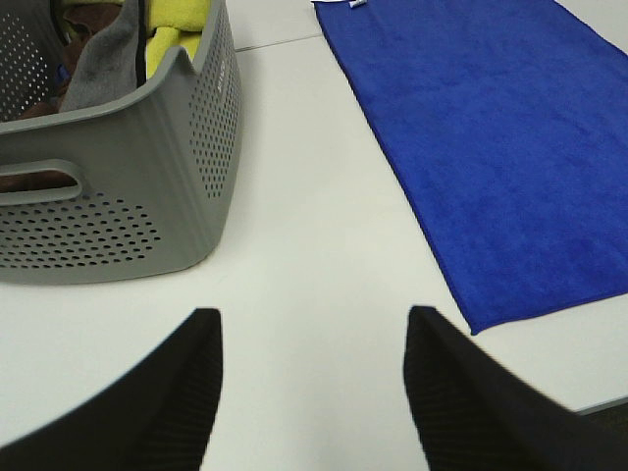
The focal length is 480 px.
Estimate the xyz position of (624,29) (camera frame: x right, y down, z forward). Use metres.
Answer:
(0.400, -0.236, 0.625)

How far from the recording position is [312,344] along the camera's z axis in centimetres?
38.7

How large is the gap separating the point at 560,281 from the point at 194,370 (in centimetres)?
38.5

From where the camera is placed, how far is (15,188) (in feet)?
1.17

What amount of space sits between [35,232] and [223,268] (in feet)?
0.50

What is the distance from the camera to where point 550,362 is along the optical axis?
362 millimetres

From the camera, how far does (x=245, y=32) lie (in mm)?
714

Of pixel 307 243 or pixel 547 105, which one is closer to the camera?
pixel 307 243

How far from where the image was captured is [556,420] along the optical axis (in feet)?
0.23

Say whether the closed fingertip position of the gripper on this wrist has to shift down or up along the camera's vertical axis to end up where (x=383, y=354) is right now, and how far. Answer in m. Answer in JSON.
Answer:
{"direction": "down", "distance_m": 0.077}

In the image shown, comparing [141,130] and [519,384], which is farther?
[141,130]

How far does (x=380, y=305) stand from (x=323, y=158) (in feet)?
0.62

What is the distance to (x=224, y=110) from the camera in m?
0.47

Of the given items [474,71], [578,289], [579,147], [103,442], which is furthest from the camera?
[474,71]

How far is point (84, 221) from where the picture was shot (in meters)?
0.37

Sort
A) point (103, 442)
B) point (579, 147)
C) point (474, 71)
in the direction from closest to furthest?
point (103, 442), point (579, 147), point (474, 71)

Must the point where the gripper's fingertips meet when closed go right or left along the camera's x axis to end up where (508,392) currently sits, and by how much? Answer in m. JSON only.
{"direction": "right", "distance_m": 0.032}

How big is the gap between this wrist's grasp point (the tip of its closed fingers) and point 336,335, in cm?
27.9

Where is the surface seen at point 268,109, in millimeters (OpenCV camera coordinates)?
(-54, -128, 592)

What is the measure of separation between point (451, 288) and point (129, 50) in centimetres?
36.8

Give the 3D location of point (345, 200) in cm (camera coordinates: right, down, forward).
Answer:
(3.4, -1.4, 48.4)

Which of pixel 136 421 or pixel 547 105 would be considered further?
pixel 547 105

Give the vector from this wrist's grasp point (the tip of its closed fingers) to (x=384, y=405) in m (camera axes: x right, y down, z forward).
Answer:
(0.052, 0.107, 0.232)

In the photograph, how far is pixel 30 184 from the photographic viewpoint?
353mm

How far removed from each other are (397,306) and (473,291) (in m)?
0.06

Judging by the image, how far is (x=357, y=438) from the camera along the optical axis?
0.34 metres

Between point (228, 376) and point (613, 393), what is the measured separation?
0.28 m
